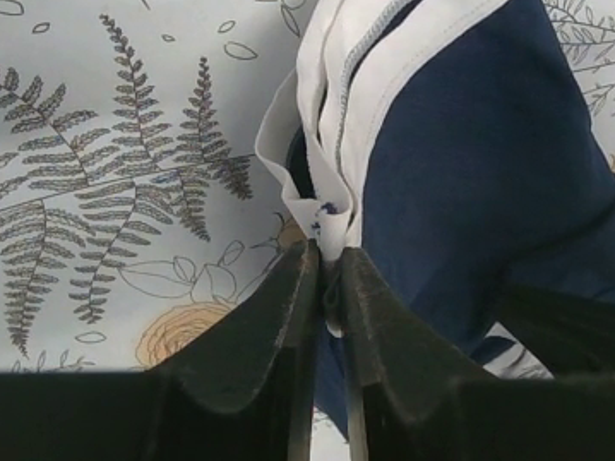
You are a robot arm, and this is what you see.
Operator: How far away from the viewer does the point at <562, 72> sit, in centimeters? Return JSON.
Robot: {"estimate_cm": 21.3}
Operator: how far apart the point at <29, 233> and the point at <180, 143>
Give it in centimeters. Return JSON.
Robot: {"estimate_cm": 5.0}
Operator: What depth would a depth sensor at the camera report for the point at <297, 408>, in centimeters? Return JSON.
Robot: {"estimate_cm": 11.0}
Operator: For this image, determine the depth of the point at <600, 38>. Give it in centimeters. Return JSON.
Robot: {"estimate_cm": 22.6}
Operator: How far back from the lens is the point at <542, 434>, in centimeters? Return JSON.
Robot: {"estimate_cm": 3.2}
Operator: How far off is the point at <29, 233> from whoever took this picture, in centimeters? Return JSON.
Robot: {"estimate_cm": 19.4}
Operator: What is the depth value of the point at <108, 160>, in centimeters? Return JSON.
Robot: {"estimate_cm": 19.0}
